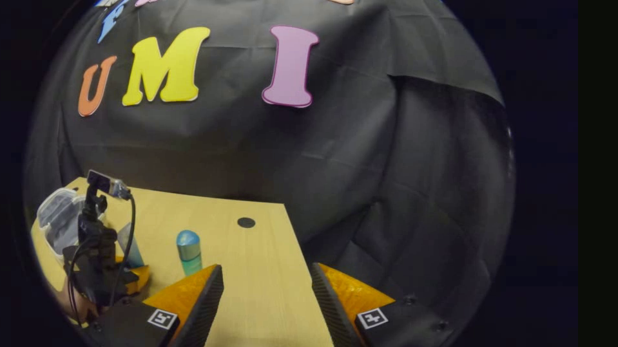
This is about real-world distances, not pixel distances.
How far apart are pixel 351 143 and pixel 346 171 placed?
127mm

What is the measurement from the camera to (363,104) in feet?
2.559

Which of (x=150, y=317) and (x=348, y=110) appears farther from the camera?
(x=348, y=110)

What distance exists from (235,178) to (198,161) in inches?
6.06

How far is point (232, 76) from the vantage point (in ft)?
2.033

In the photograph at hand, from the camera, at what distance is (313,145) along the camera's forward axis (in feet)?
2.539

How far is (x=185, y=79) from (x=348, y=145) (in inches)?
25.75

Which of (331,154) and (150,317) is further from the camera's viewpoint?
(331,154)

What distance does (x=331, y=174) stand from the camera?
82.7 centimetres

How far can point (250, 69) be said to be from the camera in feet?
2.056

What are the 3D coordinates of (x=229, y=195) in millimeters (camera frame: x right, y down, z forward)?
(-300, 90, 756)

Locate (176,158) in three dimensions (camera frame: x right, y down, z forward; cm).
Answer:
(-47.2, -7.8, 65.8)

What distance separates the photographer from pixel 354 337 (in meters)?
0.059

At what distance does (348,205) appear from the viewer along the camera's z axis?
881 mm

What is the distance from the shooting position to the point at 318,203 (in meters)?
0.855

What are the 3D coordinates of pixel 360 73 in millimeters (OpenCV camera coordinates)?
(221, -449, 738)

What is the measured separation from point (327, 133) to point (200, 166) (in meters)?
0.481

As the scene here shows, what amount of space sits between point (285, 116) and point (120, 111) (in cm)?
64.6

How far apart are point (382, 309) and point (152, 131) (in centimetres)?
83.3

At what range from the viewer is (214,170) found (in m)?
0.713
